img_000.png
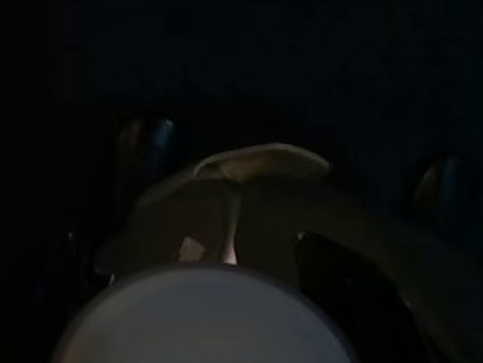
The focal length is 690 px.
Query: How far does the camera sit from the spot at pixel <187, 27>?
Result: 0.582 m
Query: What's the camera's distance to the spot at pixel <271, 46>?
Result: 0.599 m
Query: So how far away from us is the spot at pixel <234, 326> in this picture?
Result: 0.081 m
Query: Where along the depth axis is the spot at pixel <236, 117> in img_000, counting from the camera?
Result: 0.607 m
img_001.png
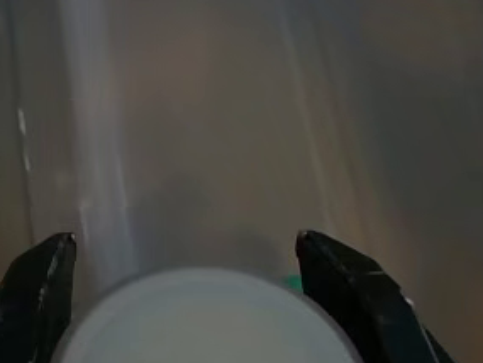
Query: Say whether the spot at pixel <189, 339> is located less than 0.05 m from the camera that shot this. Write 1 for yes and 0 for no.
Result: 0
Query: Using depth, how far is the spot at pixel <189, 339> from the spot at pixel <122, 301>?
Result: 0.009 m
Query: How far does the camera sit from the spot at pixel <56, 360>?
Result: 0.073 m
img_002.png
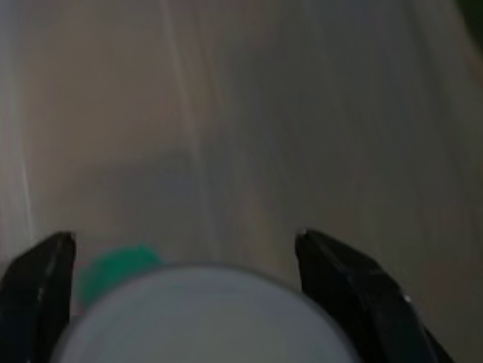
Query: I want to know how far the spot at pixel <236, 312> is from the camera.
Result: 0.081 m
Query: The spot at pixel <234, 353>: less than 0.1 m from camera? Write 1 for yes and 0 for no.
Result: 1
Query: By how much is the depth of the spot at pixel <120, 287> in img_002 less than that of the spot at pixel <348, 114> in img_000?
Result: 0.546 m
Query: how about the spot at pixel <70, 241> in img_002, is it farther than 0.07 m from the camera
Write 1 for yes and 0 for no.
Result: 1
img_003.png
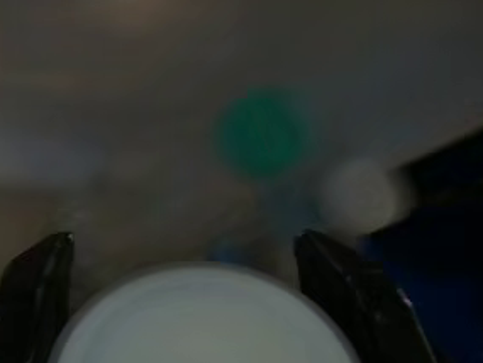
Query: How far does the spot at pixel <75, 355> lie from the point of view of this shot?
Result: 0.072 m
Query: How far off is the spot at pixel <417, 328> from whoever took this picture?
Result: 0.084 m
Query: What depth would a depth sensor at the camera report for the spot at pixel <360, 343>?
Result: 0.085 m
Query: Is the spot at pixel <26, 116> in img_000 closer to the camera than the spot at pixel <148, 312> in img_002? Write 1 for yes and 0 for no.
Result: 0
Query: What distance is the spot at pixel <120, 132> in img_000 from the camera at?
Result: 0.587 m
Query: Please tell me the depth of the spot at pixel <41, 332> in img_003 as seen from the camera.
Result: 0.077 m
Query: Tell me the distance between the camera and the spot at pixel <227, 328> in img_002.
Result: 0.080 m
